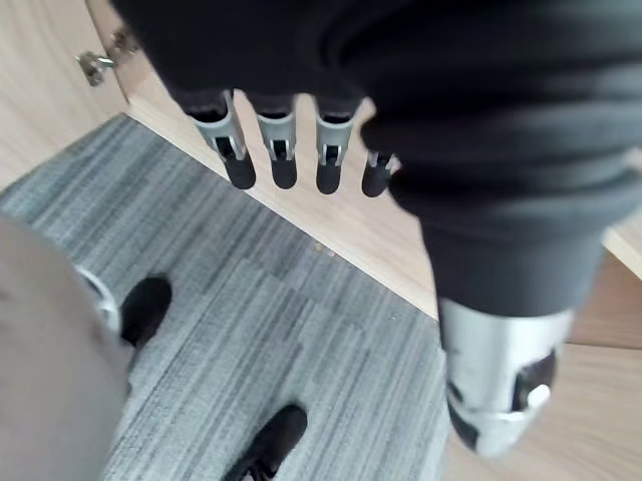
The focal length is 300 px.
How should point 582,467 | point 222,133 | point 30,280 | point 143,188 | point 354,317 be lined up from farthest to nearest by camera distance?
1. point 354,317
2. point 143,188
3. point 582,467
4. point 222,133
5. point 30,280

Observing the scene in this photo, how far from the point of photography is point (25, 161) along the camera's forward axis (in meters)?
0.430

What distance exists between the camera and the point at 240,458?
54.4 cm

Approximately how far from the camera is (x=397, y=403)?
66.7cm

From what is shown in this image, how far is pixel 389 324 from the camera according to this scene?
2.265 ft

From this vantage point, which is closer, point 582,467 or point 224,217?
point 582,467

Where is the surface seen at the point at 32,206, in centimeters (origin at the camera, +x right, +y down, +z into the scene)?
(-48.6, -6.7, 49.5)

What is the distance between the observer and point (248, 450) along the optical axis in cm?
54.5

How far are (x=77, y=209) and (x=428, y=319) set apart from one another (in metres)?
0.740

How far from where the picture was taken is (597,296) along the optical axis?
0.487m

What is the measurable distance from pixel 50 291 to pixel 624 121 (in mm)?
124

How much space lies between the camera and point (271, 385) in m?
0.582

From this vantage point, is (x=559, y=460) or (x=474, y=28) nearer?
(x=474, y=28)

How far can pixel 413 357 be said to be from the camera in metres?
0.699

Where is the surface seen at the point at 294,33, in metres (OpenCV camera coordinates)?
(-0.006, -0.035, 0.050)

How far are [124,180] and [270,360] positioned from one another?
0.426 m

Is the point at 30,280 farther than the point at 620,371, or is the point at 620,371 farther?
the point at 620,371

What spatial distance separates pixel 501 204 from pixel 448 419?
81.6cm

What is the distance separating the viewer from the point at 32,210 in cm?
49.4

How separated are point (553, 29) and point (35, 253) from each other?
0.385ft

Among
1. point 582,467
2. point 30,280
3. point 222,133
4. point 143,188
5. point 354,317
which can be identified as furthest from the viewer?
point 354,317

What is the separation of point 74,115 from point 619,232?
67.2cm

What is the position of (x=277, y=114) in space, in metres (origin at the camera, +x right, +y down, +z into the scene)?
(-0.020, -0.051, 0.116)
